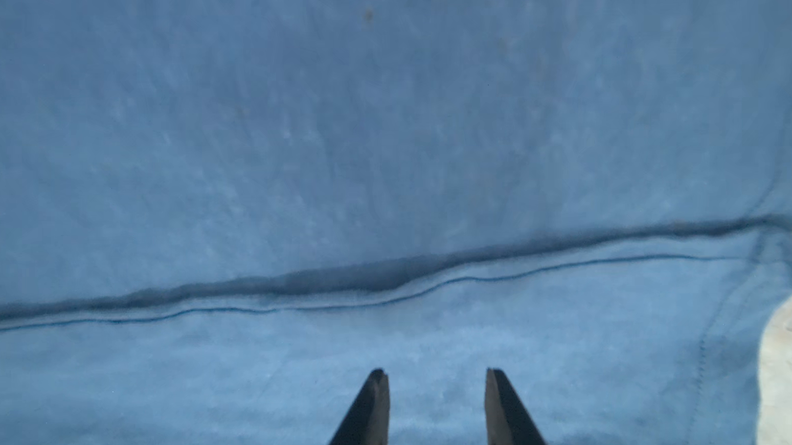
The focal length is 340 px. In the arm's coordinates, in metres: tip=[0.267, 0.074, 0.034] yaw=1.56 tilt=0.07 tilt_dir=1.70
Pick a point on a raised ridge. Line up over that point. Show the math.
Raised ridge: pixel (440, 263)
Going straight down, the gripper lands at: (441, 322)
Offset right in the picture ~ 0.001 m
Offset up in the picture ~ 0.022 m
Picture right, in the arm's axes = (cos(yaw), sin(yaw)) = (cos(1.56), sin(1.56)) = (0.011, 1.000)
Picture up, in the arm's axes = (-sin(yaw), cos(yaw)) = (-1.000, 0.011)
Move = offset right * picture right + offset up * picture up = 0.001 * (0.011, 1.000) + 0.022 * (-1.000, 0.011) = (-0.022, 0.001) m
Target = tip + move = (0.267, 0.074) + (-0.022, 0.001) = (0.245, 0.075) m
Distance to move = sqrt((-0.022)**2 + 0.001**2) = 0.022 m
Lined up already (within 0.02 m)? 0.022 >= 0.02, so no
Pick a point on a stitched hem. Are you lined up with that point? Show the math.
Stitched hem: pixel (701, 389)
Going straight down, the gripper lands at: (441, 322)
Offset right in the picture ~ 0.103 m
Offset up in the picture ~ -0.037 m
Picture right, in the arm's axes = (cos(yaw), sin(yaw)) = (cos(1.56), sin(1.56)) = (0.011, 1.000)
Picture up, in the arm's axes = (-sin(yaw), cos(yaw)) = (-1.000, 0.011)
Move = offset right * picture right + offset up * picture up = 0.103 * (0.011, 1.000) + (-0.037) * (-1.000, 0.011) = (0.038, 0.103) m
Target = tip + move = (0.267, 0.074) + (0.038, 0.103) = (0.305, 0.177) m
Distance to move = sqrt(0.038**2 + 0.103**2) = 0.110 m
Lined up (within 0.02 m)? 0.110 >= 0.02, so no
